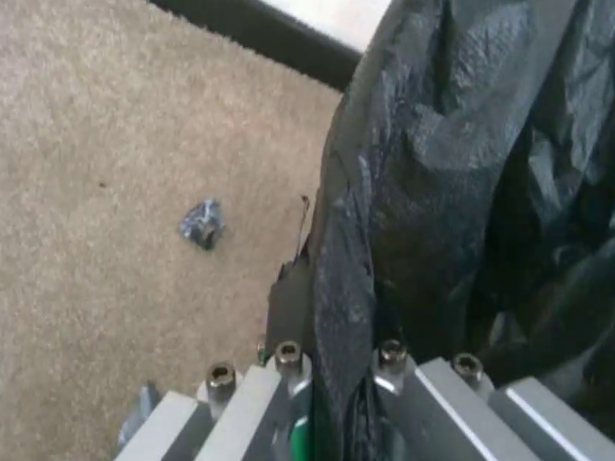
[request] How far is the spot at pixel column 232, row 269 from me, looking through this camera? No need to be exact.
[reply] 0.35 m
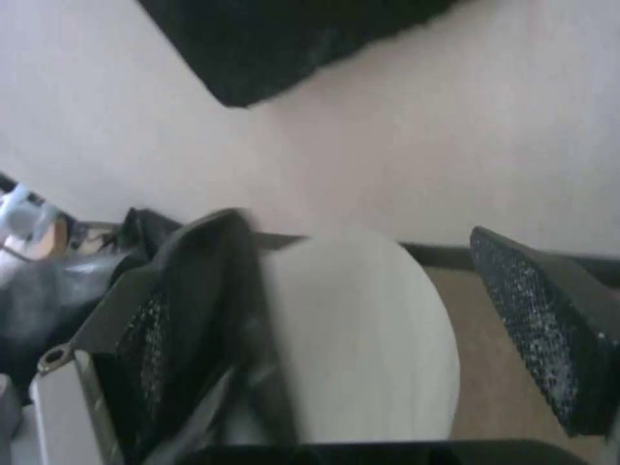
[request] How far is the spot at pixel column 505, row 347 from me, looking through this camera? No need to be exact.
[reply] 0.49 m
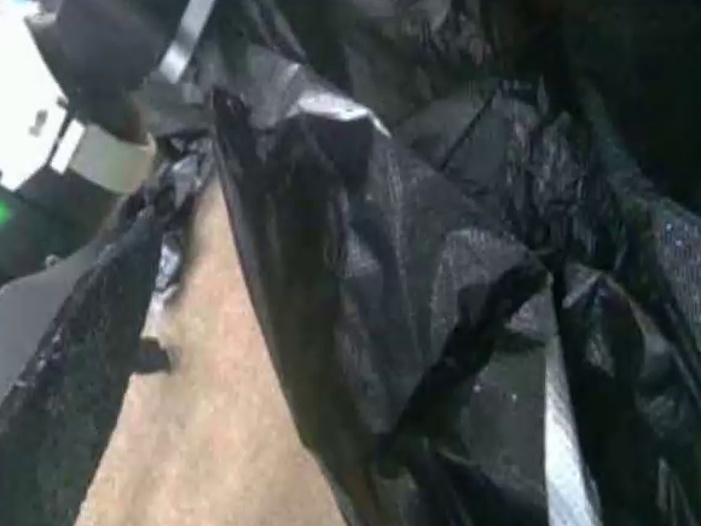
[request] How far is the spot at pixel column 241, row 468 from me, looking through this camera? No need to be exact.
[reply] 0.76 m
